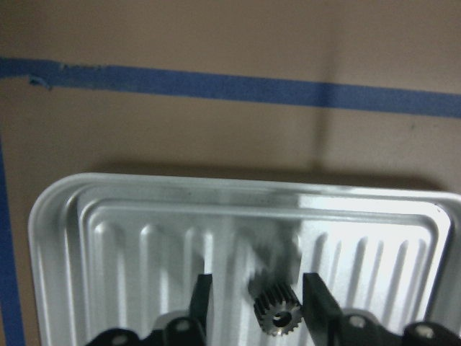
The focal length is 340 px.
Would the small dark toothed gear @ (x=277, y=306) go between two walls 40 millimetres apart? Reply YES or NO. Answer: YES
